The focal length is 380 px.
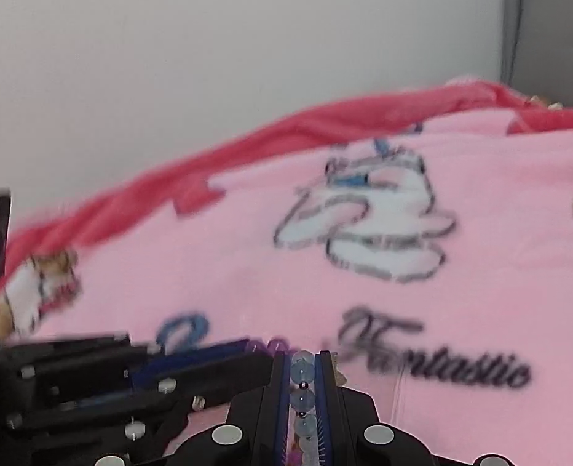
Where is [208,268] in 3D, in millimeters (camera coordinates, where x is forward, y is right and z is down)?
(400, -84, 37)

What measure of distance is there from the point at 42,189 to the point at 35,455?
74.0 cm

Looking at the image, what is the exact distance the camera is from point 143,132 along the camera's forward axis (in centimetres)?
69.6

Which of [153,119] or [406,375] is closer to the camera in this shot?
[406,375]

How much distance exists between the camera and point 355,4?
0.709 meters

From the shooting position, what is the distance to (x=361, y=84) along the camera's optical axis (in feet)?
2.634

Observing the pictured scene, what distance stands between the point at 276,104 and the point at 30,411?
744mm

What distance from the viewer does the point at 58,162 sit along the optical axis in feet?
2.148

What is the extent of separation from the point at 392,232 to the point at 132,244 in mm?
342

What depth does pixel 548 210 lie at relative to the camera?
0.360 meters

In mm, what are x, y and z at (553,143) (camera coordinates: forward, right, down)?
(432, 376, -138)

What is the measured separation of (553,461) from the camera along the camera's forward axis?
16.2 cm

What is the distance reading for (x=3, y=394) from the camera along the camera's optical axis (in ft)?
0.355

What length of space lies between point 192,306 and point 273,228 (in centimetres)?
13.3

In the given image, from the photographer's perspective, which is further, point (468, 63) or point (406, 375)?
point (468, 63)

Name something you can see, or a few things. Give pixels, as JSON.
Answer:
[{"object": "pale blue bead bracelet", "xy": [305, 418]}]

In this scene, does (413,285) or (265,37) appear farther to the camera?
(265,37)

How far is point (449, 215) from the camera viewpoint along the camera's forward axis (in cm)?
37.0
